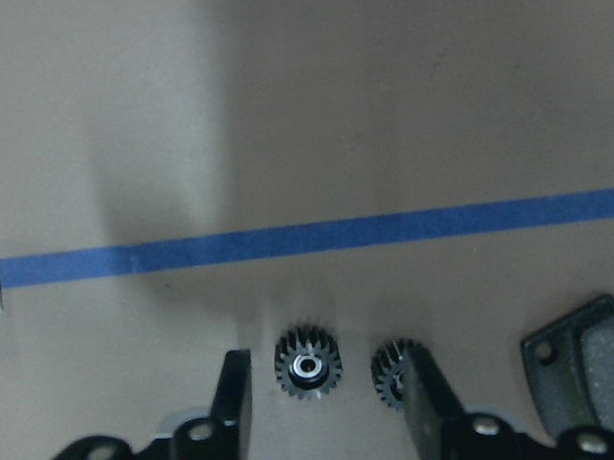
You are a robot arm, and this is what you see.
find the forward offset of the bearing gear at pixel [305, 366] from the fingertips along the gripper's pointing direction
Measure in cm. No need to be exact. Roughly 1 centimetre ahead of the tips.
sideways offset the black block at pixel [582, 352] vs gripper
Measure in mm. That's 84 millimetres to the right.
